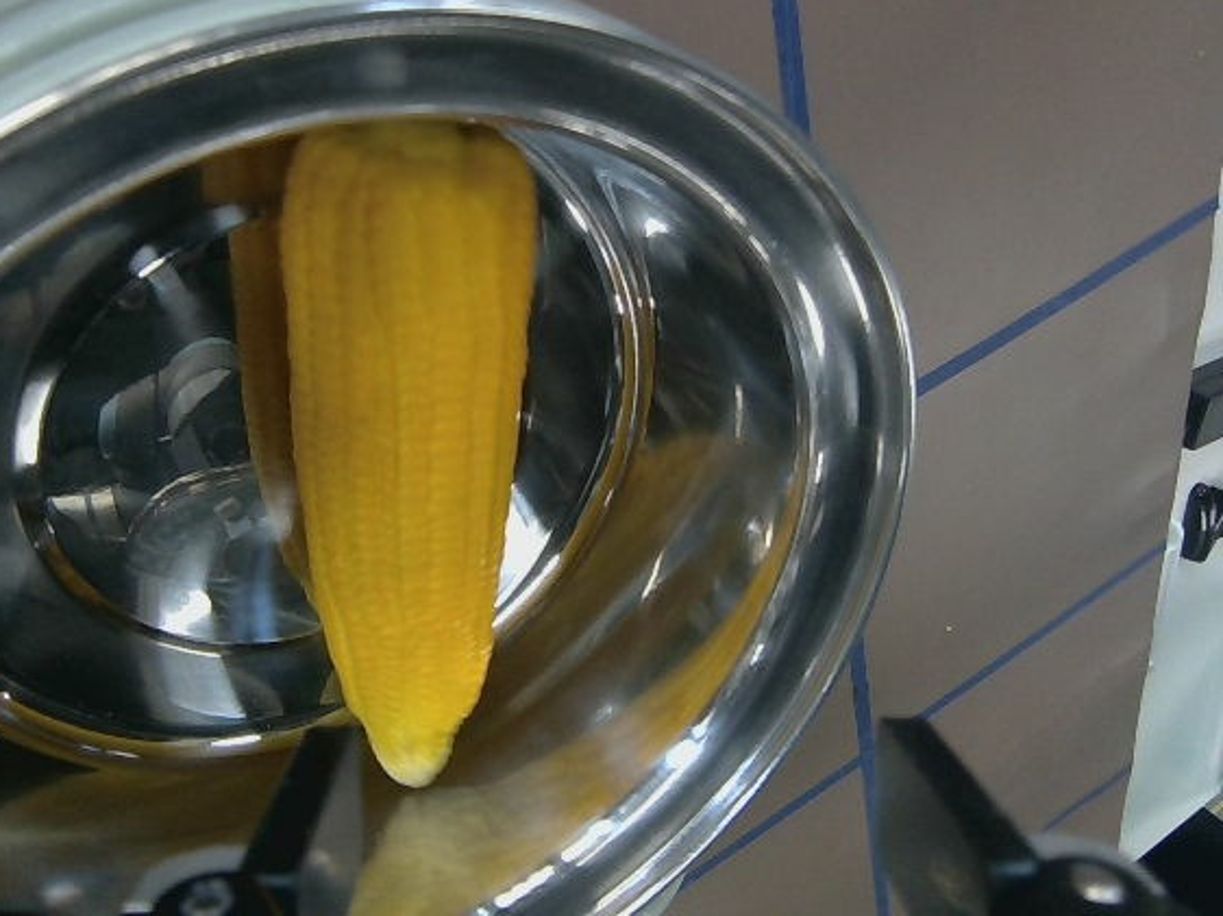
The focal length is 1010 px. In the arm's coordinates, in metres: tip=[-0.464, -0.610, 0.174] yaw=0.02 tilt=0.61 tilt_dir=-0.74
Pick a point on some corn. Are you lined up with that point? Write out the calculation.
Corn: at (408, 218)
Where the gripper would land if lowered straight down: (424, 499)
Error right in the image ~ 0.002 m
Error up in the image ~ 0.064 m
Image right, in the arm's axes = (cos(yaw), sin(yaw)) = (cos(0.02), sin(0.02)) = (1.000, 0.020)
Image up, in the arm's axes = (-sin(yaw), cos(yaw)) = (-0.020, 1.000)
Move = error right * image right + error up * image up = 0.002 * (1.000, 0.020) + 0.064 * (-0.020, 1.000) = (0.001, 0.064) m
New position = tip + move = (-0.464, -0.610) + (0.001, 0.064) = (-0.463, -0.546) m
Length of the move = sqrt(0.001**2 + 0.064**2) = 0.064 m
Lined up (within 0.02 m)? 0.064 >= 0.02, so no
